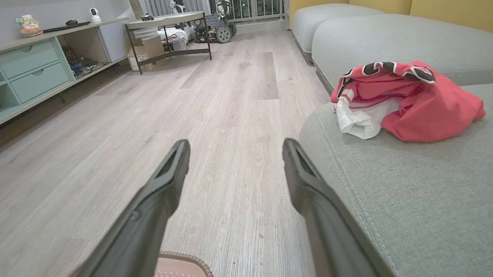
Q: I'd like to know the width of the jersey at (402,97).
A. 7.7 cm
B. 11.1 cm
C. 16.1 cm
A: B
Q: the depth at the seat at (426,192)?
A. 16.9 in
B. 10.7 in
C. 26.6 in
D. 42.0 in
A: B
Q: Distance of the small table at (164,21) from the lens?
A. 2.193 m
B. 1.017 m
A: A
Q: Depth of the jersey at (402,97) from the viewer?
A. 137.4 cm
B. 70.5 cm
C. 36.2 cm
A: C
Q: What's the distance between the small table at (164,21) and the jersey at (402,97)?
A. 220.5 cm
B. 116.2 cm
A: A
